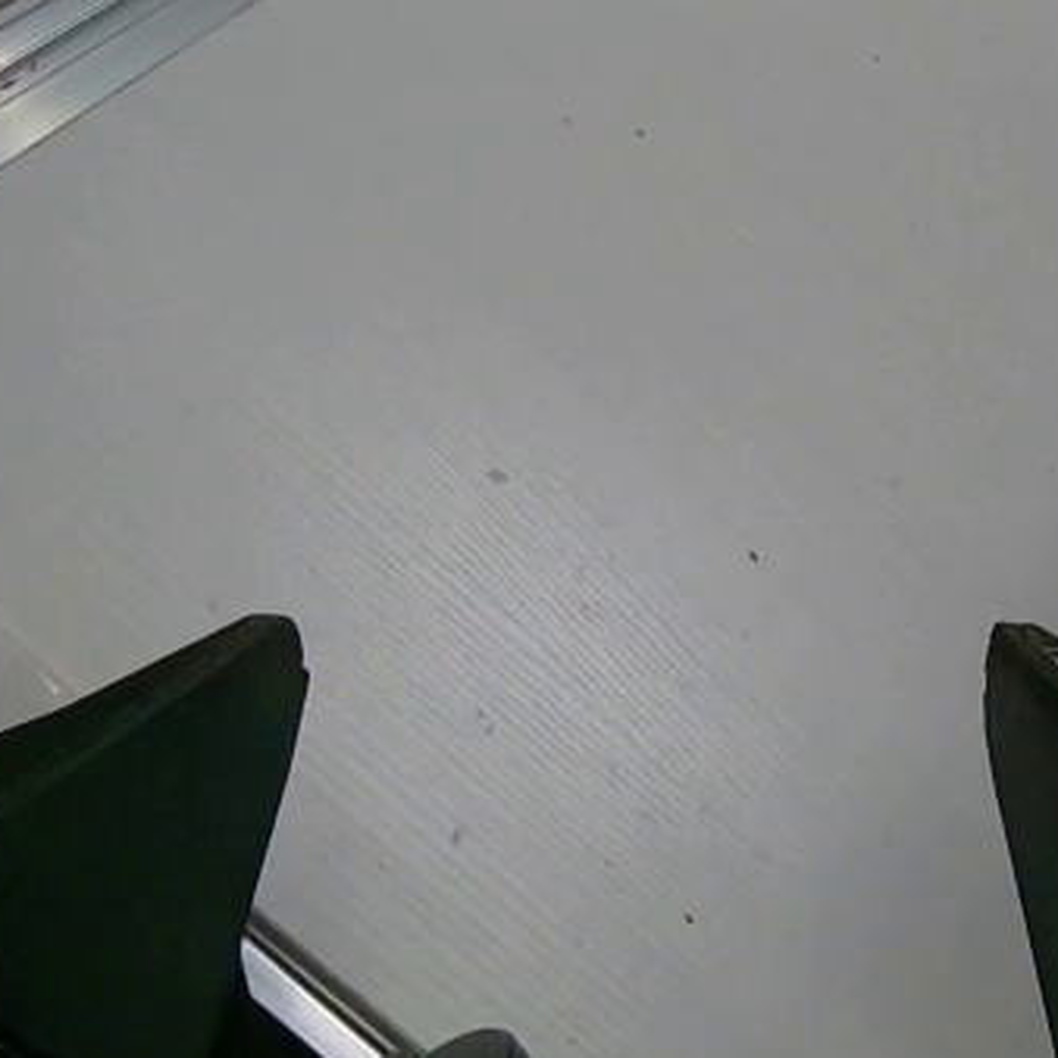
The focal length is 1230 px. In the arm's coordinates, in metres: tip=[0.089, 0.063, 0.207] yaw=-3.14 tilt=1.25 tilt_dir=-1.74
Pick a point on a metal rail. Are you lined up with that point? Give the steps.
Metal rail: at (79, 14)
Where the gripper would land if lowered vertically: (314, 789)
Error right in the image ≈ -0.090 m
Error up in the image ≈ 0.220 m
Image right, in the arm's axes = (cos(yaw), sin(yaw)) = (cos(-3.14), sin(-3.14)) = (-1.000, -0.002)
Image up, in the arm's axes = (-sin(yaw), cos(yaw)) = (0.002, -1.000)
Move = error right × image right + error up × image up = -0.090 × (-1.000, -0.002) + 0.220 × (0.002, -1.000) = (0.090, -0.220) m
Target = tip + move = (0.089, 0.063) + (0.090, -0.220) = (0.179, -0.157) m
Distance to move = √(0.090² + (-0.220)²) = 0.238 m
Lined up (within 0.02 m)? 0.238 ≥ 0.02, so no
